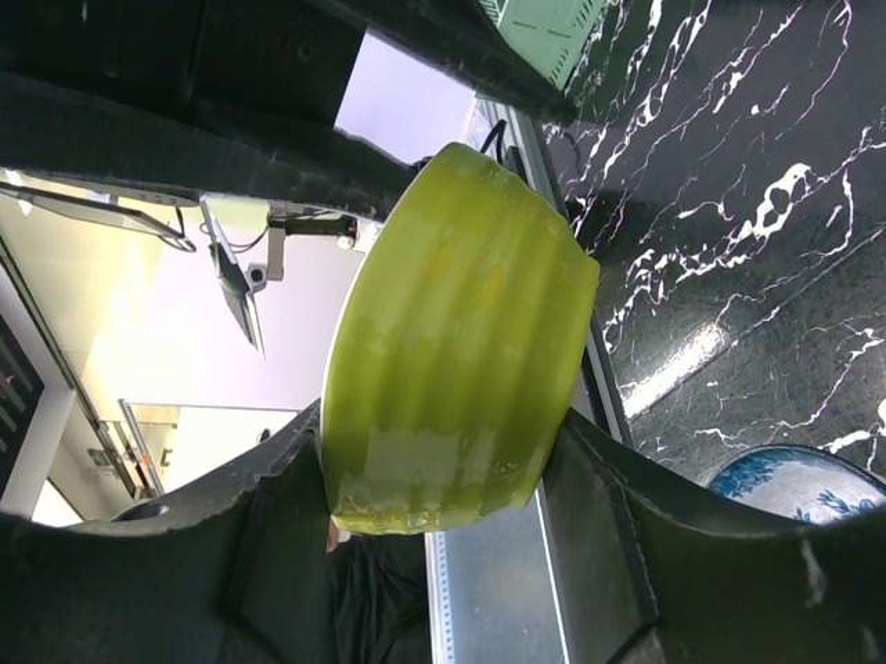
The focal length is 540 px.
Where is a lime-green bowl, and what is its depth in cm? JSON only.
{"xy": [453, 363], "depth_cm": 10.7}
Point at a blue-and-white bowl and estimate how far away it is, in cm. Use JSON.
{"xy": [800, 483], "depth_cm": 22.7}
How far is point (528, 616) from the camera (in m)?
0.54
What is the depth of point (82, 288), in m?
3.51
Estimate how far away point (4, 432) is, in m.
3.68
